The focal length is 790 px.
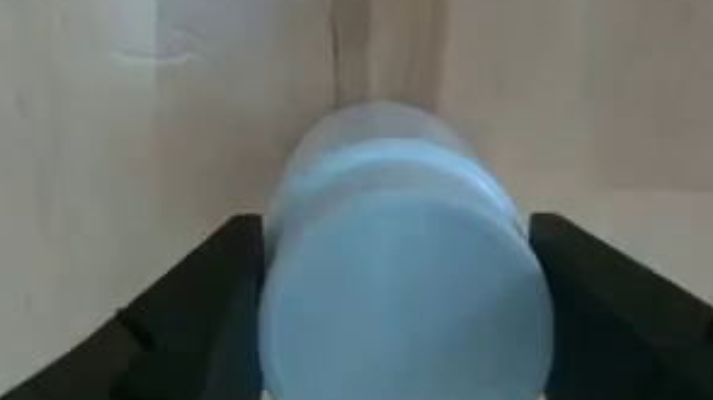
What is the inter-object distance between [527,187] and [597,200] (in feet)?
0.049

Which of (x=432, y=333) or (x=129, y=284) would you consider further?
(x=129, y=284)

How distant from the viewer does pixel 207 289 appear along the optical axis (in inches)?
3.25

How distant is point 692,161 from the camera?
165 mm

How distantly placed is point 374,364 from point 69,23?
0.107 meters

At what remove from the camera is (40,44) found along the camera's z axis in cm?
16.1

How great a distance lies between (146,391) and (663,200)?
0.133m

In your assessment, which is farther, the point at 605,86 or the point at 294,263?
the point at 605,86

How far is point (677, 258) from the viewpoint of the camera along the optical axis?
170 mm

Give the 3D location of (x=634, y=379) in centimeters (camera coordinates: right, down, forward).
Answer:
(2.6, 1.7, 7.6)

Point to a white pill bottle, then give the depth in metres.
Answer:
(406, 299), 0.092 metres

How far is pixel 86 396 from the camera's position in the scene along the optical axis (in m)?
0.061

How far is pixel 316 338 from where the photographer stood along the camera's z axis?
0.093 meters

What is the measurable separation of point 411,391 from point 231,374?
2.2 centimetres

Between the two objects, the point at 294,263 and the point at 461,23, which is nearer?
the point at 294,263

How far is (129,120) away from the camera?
16.5 cm

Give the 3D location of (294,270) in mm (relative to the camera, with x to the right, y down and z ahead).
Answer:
(-7, 8, 91)

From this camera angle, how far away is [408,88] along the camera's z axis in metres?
0.162
